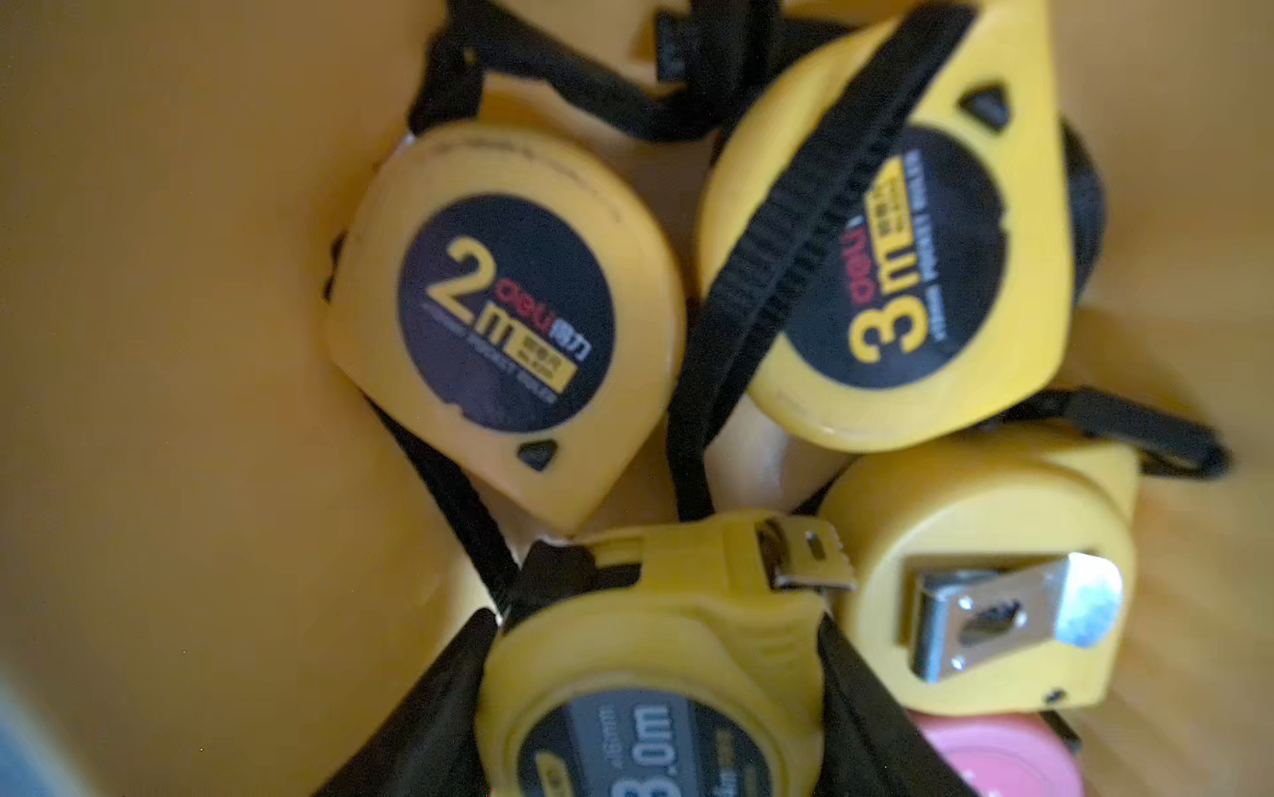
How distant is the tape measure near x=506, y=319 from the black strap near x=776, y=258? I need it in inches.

The distance is about 1.7 inches.

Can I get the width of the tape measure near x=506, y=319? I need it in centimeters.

That'd be about 5.7 centimeters.

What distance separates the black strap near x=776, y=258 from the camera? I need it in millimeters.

Around 65 millimeters.

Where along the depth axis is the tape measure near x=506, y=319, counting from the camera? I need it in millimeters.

73 millimeters from the camera.

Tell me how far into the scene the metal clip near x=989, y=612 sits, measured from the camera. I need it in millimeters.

About 82 millimeters from the camera.

